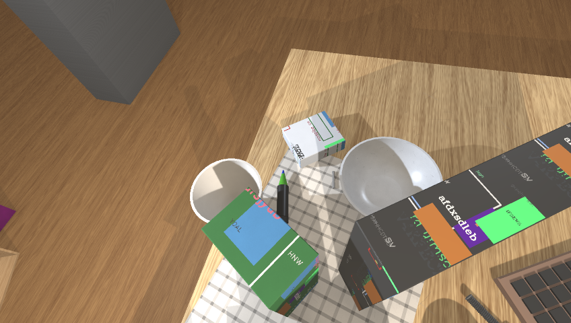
please estimate depth for the bowl located at column 385, row 173
Measure in inches. Reply in plain English. The bowl located at column 385, row 173 sits 17.7 inches from the camera.
the camera and the marker located at column 283, row 198 more than 36 inches apart? True or false? False.
What depth does the camera see the box located at column 264, row 252 at? Measure in inches. Reply in plain English. Relative to the camera, the box located at column 264, row 252 sits at a depth of 9.5 inches.
The surface at column 42, row 223 is how far from the camera? Measure in inches. Reply in plain English. The surface at column 42, row 223 has a depth from the camera of 51.0 inches.
Give the depth of the surface at column 564, row 53 relative to the camera. Measure in inches. Reply in plain English. The surface at column 564, row 53 appears at a camera distance of 60.0 inches.
depth from camera for the surface at column 527, row 114
Measure in inches. Reply in plain English. In this image, the depth of the surface at column 527, row 114 is roughly 19.1 inches.
At what distance from the camera does the surface at column 298, row 284 appear? Measure in inches. Reply in plain English. Along the camera's viewing axis, the surface at column 298, row 284 is 10.1 inches out.
Is the surface at column 530, row 66 farther from the camera than the surface at column 115, row 264, or is it the other way around? Reply in plain English. Between the surface at column 115, row 264 and the surface at column 530, row 66, the one that lies farther from the camera is the surface at column 530, row 66.
